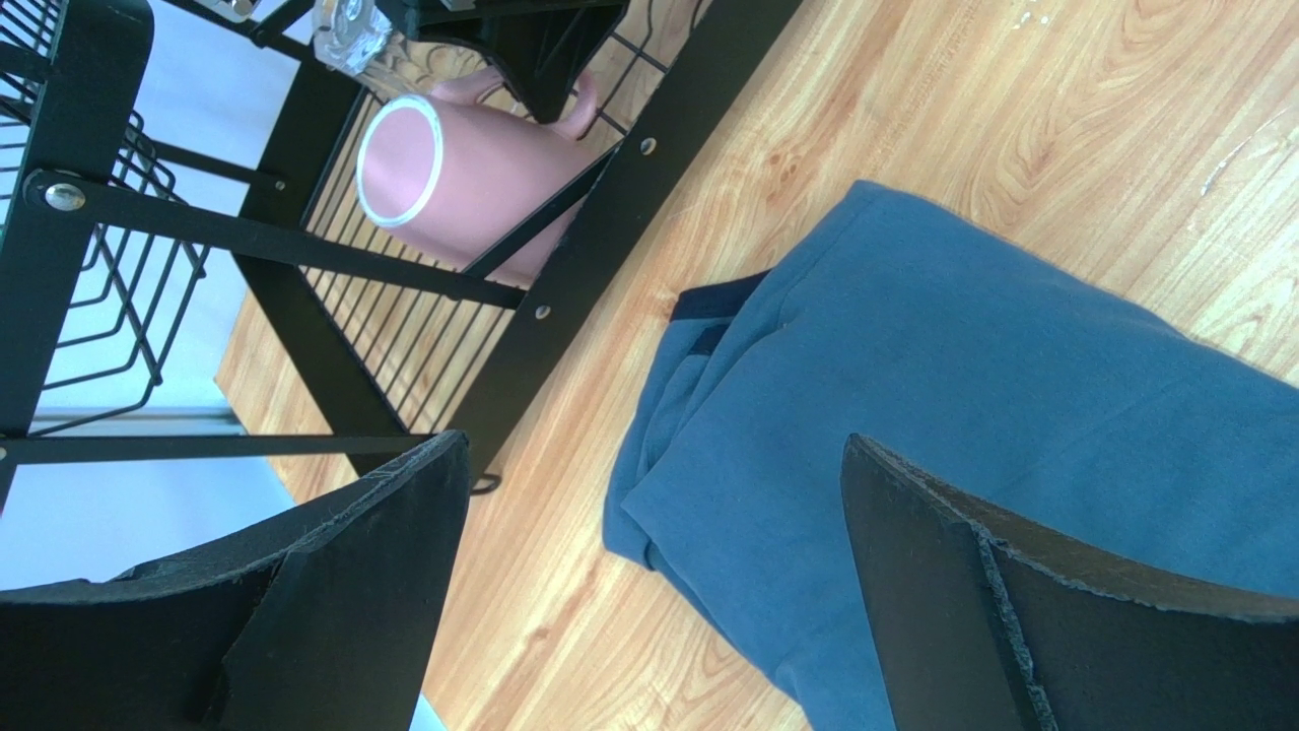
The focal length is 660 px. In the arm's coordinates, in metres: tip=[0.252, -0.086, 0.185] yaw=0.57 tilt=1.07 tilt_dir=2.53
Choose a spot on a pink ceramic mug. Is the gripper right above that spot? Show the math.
Pink ceramic mug: pixel (462, 165)
Going straight down, the gripper lands at: (880, 442)
Offset right in the picture ≈ -0.146 m
Offset up in the picture ≈ 0.119 m
Picture right, in the arm's axes = (cos(yaw), sin(yaw)) = (cos(0.57), sin(0.57)) = (0.842, 0.540)
Picture up, in the arm's axes = (-sin(yaw), cos(yaw)) = (-0.540, 0.842)
Move = offset right × picture right + offset up × picture up = -0.146 × (0.842, 0.540) + 0.119 × (-0.540, 0.842) = (-0.187, 0.021) m
Goal = tip + move = (0.252, -0.086) + (-0.187, 0.021) = (0.065, -0.065) m
Length of the move = √((-0.187)² + 0.021²) = 0.188 m
Lined up (within 0.02 m)? 0.188 ≥ 0.02, so no
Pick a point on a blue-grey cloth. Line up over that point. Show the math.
Blue-grey cloth: pixel (913, 338)
Going straight down, the gripper lands at: (880, 442)
Offset right in the picture ≈ 0.025 m
Offset up in the picture ≈ 0.041 m
Picture right, in the arm's axes = (cos(yaw), sin(yaw)) = (cos(0.57), sin(0.57)) = (0.842, 0.540)
Picture up, in the arm's axes = (-sin(yaw), cos(yaw)) = (-0.540, 0.842)
Move = offset right × picture right + offset up × picture up = 0.025 × (0.842, 0.540) + 0.041 × (-0.540, 0.842) = (-0.001, 0.048) m
Goal = tip + move = (0.252, -0.086) + (-0.001, 0.048) = (0.251, -0.038) m
Length of the move = √((-0.001)² + 0.048²) = 0.048 m
Lined up to begin with (within 0.02 m)? 0.048 ≥ 0.02, so no
